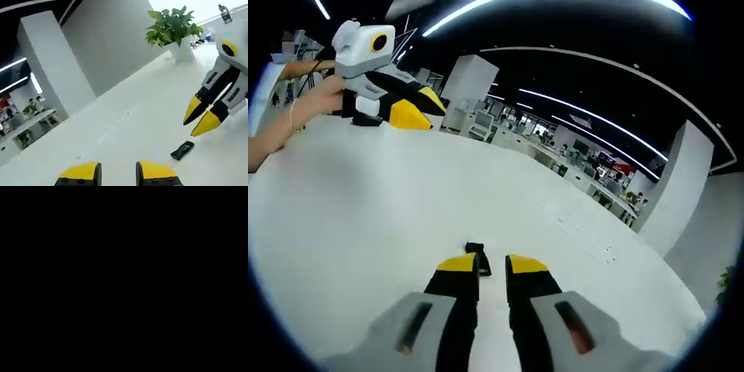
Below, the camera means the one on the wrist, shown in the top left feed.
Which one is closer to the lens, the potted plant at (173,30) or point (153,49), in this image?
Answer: the potted plant at (173,30)
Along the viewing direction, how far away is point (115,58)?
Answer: 3.30 metres
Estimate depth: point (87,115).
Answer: 0.83 metres
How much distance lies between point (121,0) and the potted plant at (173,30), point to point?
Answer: 2.15 metres
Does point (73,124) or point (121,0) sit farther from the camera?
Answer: point (121,0)
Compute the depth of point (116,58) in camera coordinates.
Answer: 3.29 metres
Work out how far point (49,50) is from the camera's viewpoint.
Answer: 3.00 metres
